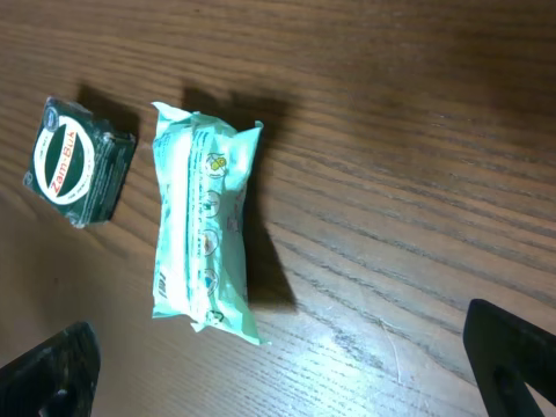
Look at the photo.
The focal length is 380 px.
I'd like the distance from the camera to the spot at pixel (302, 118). ~19.1 cm.
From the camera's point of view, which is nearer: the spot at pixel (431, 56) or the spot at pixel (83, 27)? The spot at pixel (431, 56).
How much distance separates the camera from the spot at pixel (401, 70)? ~17.1 cm.
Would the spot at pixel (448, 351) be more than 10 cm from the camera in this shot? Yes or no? Yes.
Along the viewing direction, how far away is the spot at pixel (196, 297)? ~17.9 cm.
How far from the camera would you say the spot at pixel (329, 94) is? ~18.5 cm.
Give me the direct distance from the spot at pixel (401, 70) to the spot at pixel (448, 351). ~13.0 cm.
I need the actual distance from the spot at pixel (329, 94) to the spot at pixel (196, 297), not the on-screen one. ~11.8 cm.
